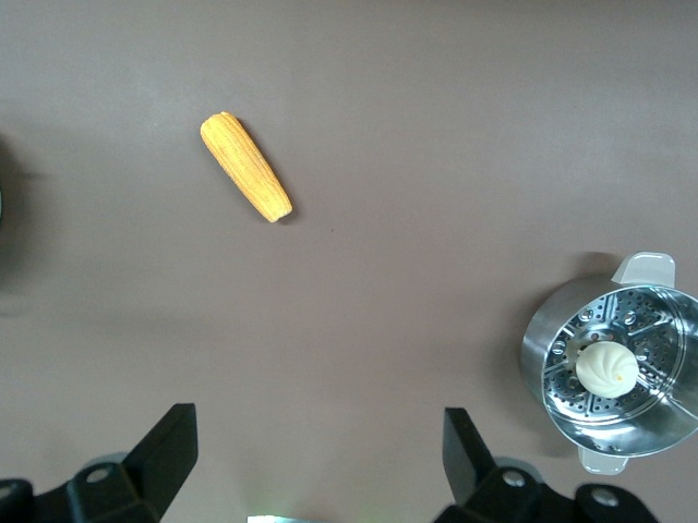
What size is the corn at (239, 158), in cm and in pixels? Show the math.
Actual span: about 15.2 cm
Opposite edges: (210, 117), (281, 216)
Apparent span = sqrt((281 - 210)^2 + (216 - 117)^2) = 122 px
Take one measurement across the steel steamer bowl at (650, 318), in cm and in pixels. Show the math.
Actual span: about 24.7 cm
Opposite edges: (581, 279), (664, 449)
Apparent span = sqrt((664 - 581)^2 + (449 - 279)^2) = 189 px
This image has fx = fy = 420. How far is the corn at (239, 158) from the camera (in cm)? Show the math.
Depth = focal length * actual span / apparent span = 420 * 15.2 / 122 = 52.3 cm
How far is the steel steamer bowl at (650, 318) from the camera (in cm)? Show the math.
Depth = focal length * actual span / apparent span = 420 * 24.7 / 189 = 54.9 cm
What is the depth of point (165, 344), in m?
0.632
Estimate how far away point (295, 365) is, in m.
0.631
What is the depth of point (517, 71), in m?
0.541
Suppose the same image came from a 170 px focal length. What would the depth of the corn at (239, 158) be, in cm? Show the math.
Depth = focal length * actual span / apparent span = 170 * 15.2 / 122 = 21.2 cm
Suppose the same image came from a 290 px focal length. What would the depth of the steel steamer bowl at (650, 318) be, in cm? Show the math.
Depth = focal length * actual span / apparent span = 290 * 24.7 / 189 = 37.9 cm
